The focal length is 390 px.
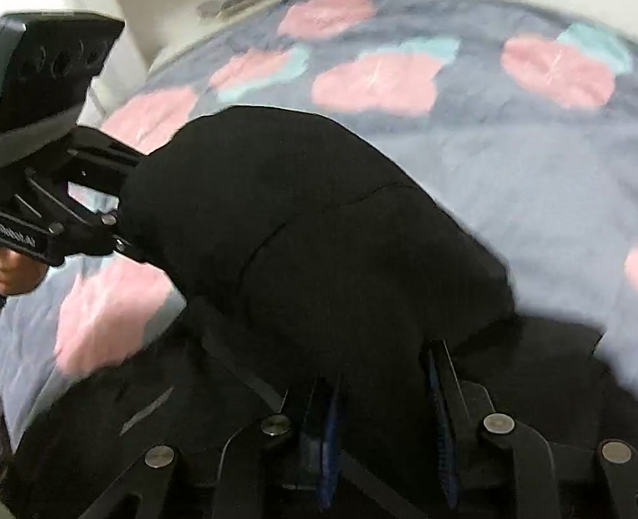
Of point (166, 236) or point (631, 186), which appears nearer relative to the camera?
point (166, 236)

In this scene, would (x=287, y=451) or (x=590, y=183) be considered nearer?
(x=287, y=451)

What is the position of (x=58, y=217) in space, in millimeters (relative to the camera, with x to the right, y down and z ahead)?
(-103, -15, 128)

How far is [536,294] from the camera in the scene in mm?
357

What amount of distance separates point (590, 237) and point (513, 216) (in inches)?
3.77

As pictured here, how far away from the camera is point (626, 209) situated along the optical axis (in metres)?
0.367

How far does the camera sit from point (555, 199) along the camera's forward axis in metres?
0.408

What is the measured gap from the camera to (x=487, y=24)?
2.107ft

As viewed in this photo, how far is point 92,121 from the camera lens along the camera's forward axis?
854 millimetres

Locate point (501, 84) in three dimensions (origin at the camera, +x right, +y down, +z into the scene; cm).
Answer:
(29.1, -29.1, 54.8)

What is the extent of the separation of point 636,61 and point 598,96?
158mm

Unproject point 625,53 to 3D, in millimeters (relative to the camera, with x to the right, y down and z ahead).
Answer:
(554, -392, 489)

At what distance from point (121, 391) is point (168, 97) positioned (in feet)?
2.364

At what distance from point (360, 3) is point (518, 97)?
57.5 centimetres

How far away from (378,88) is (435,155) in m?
0.198

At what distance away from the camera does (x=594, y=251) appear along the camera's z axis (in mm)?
356

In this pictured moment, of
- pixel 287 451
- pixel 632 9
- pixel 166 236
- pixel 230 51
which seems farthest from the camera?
pixel 230 51

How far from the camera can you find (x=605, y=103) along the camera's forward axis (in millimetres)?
466

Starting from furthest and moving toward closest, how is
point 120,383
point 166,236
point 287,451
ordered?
1. point 120,383
2. point 166,236
3. point 287,451

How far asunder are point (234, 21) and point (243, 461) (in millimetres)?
1198

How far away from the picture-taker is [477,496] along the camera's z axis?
6.3 cm

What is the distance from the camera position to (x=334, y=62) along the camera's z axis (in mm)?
724

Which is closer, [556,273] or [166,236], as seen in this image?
[166,236]
